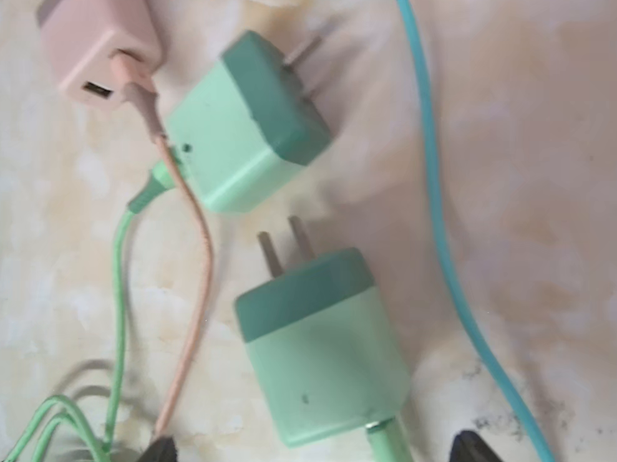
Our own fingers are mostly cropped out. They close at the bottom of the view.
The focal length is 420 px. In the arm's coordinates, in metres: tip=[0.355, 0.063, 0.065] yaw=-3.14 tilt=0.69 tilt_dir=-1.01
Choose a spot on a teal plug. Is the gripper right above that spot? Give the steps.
Teal plug: at (324, 351)
Spot straight below the gripper: (346, 417)
Gap right in the picture ≈ -0.006 m
Gap up in the picture ≈ 0.016 m
Picture right, in the arm's axes = (cos(yaw), sin(yaw)) = (cos(-3.14), sin(-3.14)) = (-1.000, -0.002)
Picture up, in the arm's axes = (-sin(yaw), cos(yaw)) = (0.002, -1.000)
Move = gap right × picture right + gap up × picture up = -0.006 × (-1.000, -0.002) + 0.016 × (0.002, -1.000) = (0.006, -0.016) m
Goal = tip + move = (0.355, 0.063) + (0.006, -0.016) = (0.361, 0.047) m
Distance to move = √(0.006² + (-0.016)²) = 0.017 m
Lined up (within 0.02 m)? 0.017 < 0.02, so yes
